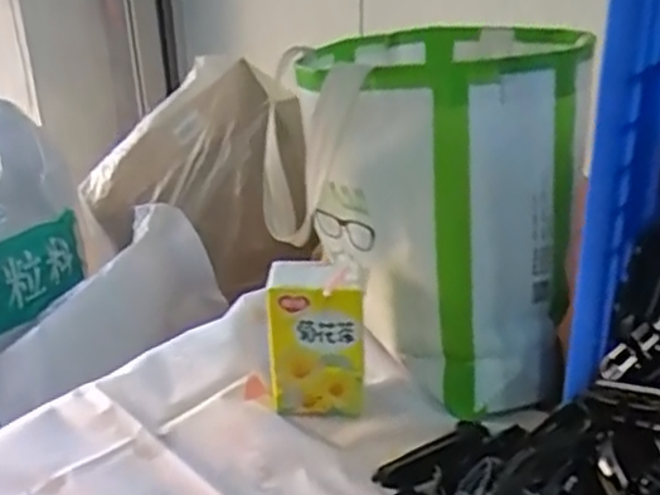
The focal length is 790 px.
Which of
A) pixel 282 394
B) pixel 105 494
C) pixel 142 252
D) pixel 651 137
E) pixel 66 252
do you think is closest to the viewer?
pixel 651 137

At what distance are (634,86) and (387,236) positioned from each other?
19.4 centimetres

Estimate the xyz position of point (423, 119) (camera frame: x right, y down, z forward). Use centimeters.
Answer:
(5.9, -8.2, 50.5)

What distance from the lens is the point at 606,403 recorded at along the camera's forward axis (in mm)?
459

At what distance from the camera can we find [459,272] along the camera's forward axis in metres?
0.54

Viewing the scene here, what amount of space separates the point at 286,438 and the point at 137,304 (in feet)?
1.49

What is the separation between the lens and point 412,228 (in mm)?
535

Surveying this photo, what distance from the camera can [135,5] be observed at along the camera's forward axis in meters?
1.01

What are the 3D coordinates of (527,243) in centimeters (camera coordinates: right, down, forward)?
(13.3, -0.3, 53.9)

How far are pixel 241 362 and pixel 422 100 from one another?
24.7 centimetres

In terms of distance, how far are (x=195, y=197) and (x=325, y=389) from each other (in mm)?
592

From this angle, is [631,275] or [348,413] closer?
[631,275]

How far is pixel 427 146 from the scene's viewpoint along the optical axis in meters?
0.51

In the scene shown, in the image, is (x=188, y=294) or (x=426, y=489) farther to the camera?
(x=188, y=294)

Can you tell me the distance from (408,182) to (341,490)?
204 mm

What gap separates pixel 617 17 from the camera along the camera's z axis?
15.49 inches

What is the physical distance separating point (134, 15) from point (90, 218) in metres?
0.29

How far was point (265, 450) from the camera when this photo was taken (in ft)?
1.77

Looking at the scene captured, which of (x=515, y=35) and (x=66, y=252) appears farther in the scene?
(x=66, y=252)

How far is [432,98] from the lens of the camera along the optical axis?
1.661 feet

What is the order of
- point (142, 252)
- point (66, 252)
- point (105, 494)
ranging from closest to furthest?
point (105, 494) → point (142, 252) → point (66, 252)

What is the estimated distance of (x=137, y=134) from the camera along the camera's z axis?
1.11 m

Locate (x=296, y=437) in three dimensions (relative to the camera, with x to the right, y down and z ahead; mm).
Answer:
(-23, 131, 544)
